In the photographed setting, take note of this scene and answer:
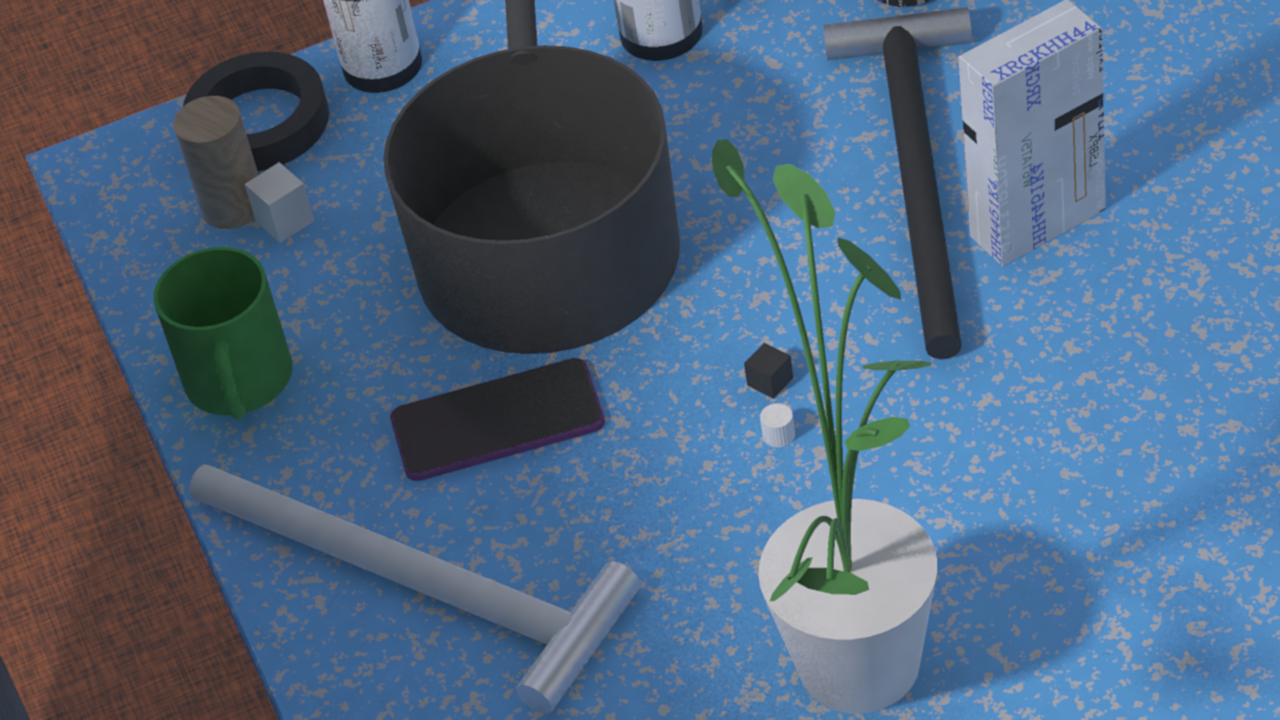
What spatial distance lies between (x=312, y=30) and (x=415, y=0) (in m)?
0.124

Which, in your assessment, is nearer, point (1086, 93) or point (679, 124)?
point (1086, 93)

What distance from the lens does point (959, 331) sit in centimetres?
212.1

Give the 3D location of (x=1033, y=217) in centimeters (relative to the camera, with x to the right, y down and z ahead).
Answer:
(27.6, -10.0, 216.0)

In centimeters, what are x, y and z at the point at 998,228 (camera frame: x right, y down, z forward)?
(25.0, -9.2, 215.0)

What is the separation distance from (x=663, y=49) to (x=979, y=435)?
18.00 inches

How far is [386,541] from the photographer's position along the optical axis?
2.044 meters

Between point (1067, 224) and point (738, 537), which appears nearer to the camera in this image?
point (738, 537)

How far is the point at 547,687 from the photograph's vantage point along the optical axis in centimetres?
194.7

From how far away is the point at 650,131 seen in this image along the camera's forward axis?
221.1 cm

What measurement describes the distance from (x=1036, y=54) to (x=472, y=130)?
0.437m

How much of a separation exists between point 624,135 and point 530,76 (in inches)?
3.19

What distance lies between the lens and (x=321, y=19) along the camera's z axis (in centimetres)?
356.3

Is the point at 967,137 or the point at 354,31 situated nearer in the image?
the point at 967,137

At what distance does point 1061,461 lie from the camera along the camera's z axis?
205.0 centimetres

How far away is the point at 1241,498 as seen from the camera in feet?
6.595

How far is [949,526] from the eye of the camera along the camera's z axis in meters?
2.025
